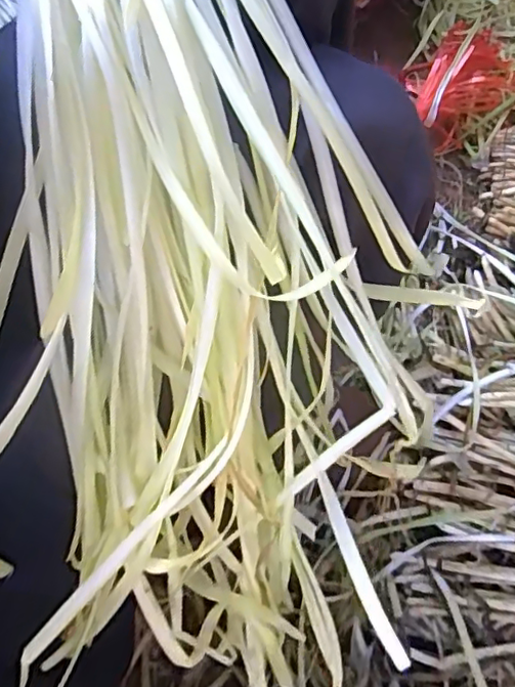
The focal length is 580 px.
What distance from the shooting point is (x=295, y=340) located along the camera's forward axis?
25.3cm

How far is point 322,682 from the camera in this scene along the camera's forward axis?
56.0cm

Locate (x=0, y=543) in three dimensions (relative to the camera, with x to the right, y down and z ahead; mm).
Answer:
(-102, 71, 302)

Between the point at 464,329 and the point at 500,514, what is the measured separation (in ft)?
0.487

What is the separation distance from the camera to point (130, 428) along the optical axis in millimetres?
257

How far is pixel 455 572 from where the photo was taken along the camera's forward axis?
0.547m

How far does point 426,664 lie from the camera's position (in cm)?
55.6

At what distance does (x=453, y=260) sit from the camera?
1.904ft

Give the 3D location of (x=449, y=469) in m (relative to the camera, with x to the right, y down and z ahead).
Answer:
(0.174, 0.096, 0.547)

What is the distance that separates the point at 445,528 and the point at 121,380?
386mm

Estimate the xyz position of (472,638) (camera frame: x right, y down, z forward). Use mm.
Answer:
(181, 216, 544)

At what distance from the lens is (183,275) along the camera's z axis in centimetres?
22.8

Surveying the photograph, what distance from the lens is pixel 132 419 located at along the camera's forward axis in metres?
0.256

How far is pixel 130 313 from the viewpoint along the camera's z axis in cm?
23.8
